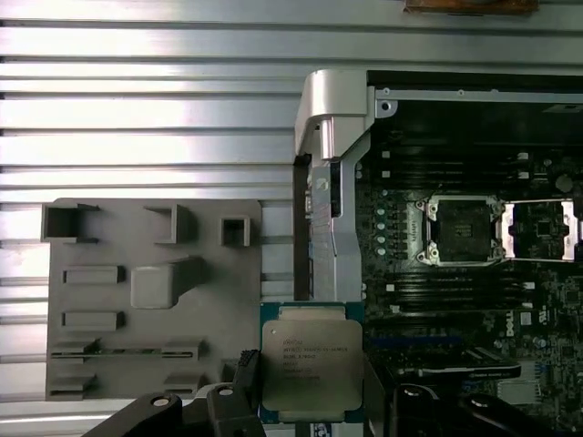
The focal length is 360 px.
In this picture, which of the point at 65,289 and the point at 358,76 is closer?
the point at 358,76

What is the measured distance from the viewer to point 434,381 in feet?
1.014

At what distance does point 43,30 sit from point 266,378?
44.7 centimetres

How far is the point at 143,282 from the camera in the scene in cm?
24.1

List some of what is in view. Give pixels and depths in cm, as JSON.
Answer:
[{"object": "motherboard socket", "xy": [453, 228], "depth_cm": 38.1}, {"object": "cpu", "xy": [311, 363], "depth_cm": 15.2}, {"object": "grey parts holder", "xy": [154, 301], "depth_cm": 24.1}]

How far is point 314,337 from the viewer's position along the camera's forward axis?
15.3 cm

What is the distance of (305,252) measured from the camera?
376mm

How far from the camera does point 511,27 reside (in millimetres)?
414

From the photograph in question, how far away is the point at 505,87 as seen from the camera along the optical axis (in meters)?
0.235

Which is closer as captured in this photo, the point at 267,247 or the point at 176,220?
the point at 176,220

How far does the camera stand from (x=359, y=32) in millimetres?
405

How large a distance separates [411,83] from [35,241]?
1.292 feet

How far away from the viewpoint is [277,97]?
39.8cm

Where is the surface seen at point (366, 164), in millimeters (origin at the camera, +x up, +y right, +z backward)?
(62, 80, -380)

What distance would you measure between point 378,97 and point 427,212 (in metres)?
0.185

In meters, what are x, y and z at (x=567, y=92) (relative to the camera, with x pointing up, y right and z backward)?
(0.087, 0.184, -0.237)

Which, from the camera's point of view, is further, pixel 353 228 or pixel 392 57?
pixel 392 57

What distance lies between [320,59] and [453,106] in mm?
203
